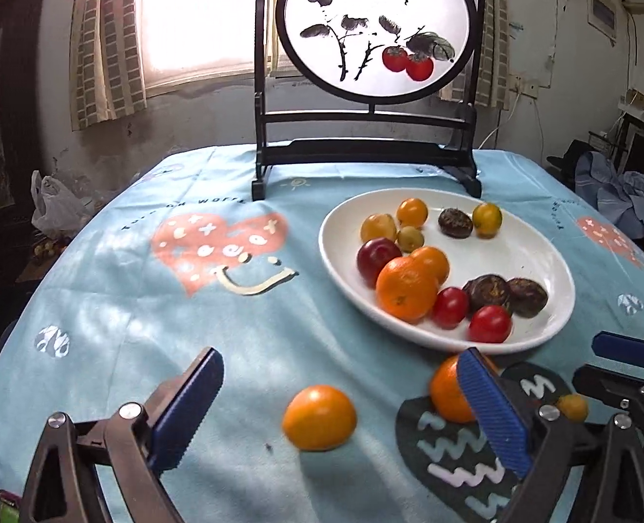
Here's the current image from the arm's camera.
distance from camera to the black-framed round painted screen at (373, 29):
0.343 m
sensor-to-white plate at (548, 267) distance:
0.252 m
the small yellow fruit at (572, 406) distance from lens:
0.133 m
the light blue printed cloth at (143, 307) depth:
0.234 m
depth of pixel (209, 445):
0.147 m
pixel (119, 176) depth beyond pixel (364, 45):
0.654 m
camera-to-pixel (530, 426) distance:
0.058 m
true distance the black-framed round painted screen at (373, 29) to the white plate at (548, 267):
0.402 m
